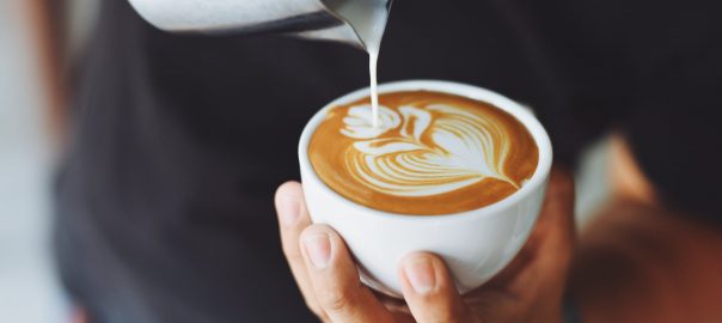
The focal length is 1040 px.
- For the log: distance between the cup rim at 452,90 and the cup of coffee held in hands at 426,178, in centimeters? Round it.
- 8 centimeters.
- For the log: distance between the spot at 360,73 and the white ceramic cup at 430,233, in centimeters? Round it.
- 22 centimeters.
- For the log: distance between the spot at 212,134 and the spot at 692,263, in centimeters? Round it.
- 29 centimeters.
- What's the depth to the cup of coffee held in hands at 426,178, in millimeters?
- 447 millimeters.
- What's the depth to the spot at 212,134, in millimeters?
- 610 millimeters.
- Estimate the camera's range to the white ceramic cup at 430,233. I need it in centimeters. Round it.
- 42 centimeters.
